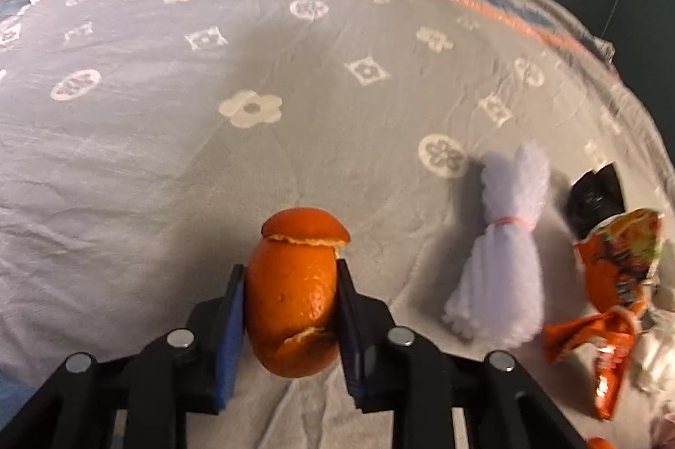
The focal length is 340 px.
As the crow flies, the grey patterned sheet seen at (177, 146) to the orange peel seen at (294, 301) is 15 centimetres.
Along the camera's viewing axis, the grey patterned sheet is 21 centimetres out.
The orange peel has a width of 3 centimetres.
